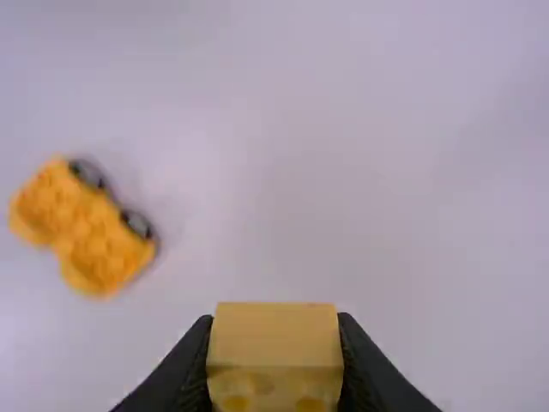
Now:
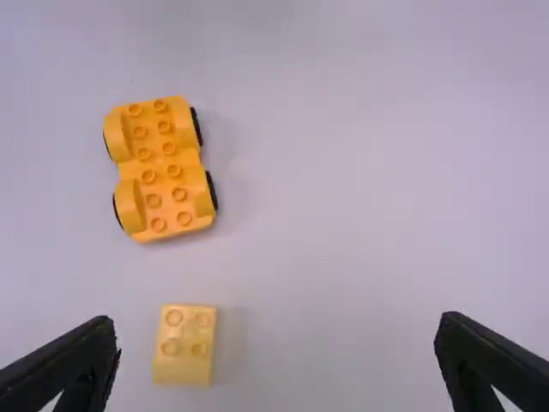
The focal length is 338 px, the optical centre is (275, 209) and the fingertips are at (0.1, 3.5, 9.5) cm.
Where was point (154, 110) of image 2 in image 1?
[43, 186]
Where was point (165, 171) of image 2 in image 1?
[90, 232]
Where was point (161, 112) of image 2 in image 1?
[49, 184]
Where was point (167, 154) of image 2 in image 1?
[81, 217]
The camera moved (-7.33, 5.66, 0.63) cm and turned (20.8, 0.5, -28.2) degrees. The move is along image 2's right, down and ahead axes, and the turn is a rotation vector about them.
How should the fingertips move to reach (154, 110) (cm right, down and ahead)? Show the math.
Match in image 1: (43, 186)
Lens distortion: small
With the camera's turn undone = (43, 186) rotated by (-20.8, -0.5, 28.2) degrees = (52, 197)
Parallax in x = 52 - 154 = -102 px
Pixels from centre = 52 - 275 = -223 px
Depth = (focal length * move right - pixels from centre * move ahead) / parallax = (338 * (-7.33) - (-223) * 0.63) / (-102) = (-2477.54 - (-140.49)) / (-102) = -2337.05 / (-102) = 22.9 cm
Right of the camera = (x - centre x) * depth / focal length = (154 - 275) * 22.9 / 338 = -8.2 cm
Down from the camera = (y - centre y) * depth / focal length = (110 - 209) * 22.9 / 338 = -6.7 cm
From the fingertips = (right, down, depth) - fingertips = (-8.2, -6.7, 22.9) - (0.1, 3.5, 9.5) = (-8.3, -10.2, 13.4) cm
If I closed now, would that point be between the fingertips? no
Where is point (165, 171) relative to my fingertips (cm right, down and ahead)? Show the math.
Match in image 1: (90, 232)
Lens distortion: small
With the camera's turn undone = (90, 232) rotated by (-20.8, -0.5, 28.2) degrees = (60, 259)
Parallax in x = 60 - 165 = -105 px
Pixels from centre = 60 - 275 = -215 px
Depth = (focal length * move right - pixels from centre * move ahead) / parallax = (338 * (-7.33) - (-215) * 0.63) / (-105) = (-2477.54 - (-135.45)) / (-105) = -2342.09 / (-105) = 22.3 cm
Right of the camera = (x - centre x) * depth / focal length = (165 - 275) * 22.3 / 338 = -7.3 cm
Down from the camera = (y - centre y) * depth / focal length = (171 - 209) * 22.3 / 338 = -2.5 cm
From the fingertips = (right, down, depth) - fingertips = (-7.3, -2.5, 22.3) - (0.1, 3.5, 9.5) = (-7.4, -6.0, 12.8) cm
If I closed now, would that point be between the fingertips? no
